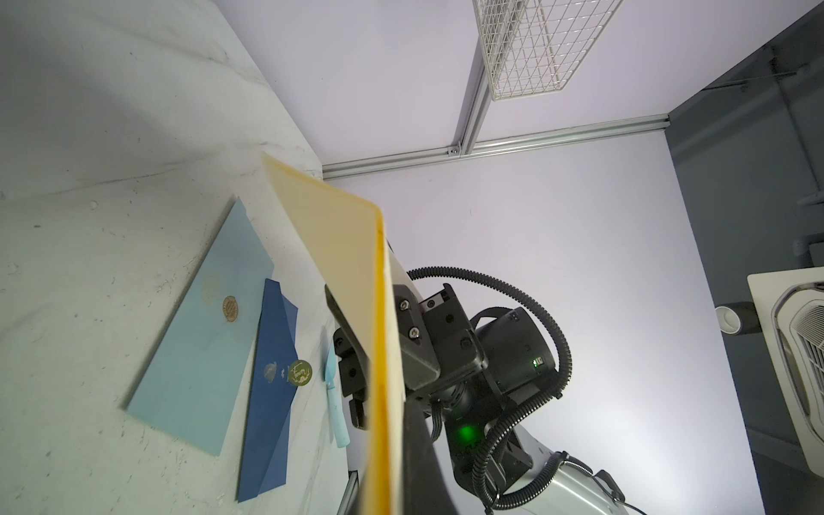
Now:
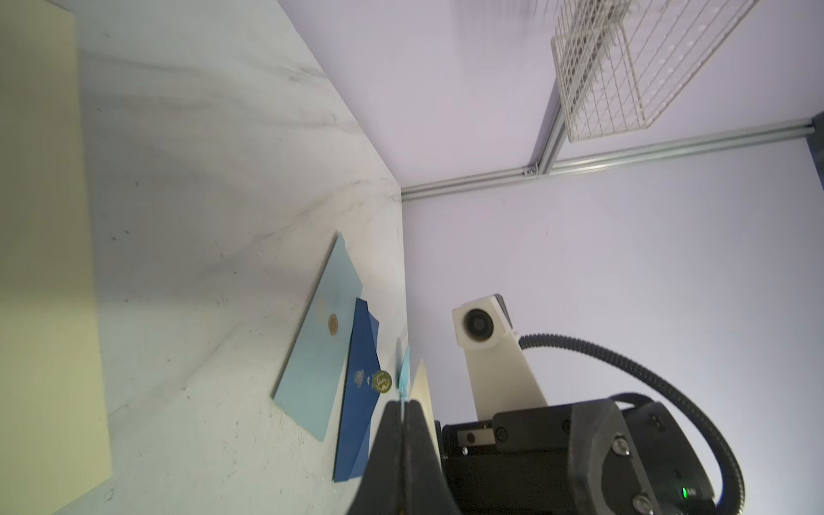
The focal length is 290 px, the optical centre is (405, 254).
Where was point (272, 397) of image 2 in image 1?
[123, 407]
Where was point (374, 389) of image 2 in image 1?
[291, 382]
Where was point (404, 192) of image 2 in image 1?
[326, 169]
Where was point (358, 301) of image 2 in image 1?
[268, 282]
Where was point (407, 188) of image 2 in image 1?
[330, 165]
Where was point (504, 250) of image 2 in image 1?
[431, 230]
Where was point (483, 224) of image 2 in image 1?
[410, 203]
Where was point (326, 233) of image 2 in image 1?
[218, 195]
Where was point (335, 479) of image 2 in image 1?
[239, 498]
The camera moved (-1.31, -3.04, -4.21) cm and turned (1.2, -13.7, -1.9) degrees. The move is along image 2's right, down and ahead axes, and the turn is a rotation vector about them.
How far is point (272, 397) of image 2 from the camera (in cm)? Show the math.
In image 1: (123, 407)
Lens distortion: small, but non-square pixels can throw off triangulation
Depth by eye ~ 26.4 cm
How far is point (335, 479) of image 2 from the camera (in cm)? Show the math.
In image 1: (239, 498)
Lens distortion: small, but non-square pixels can throw off triangulation
Depth by eye ~ 34.9 cm
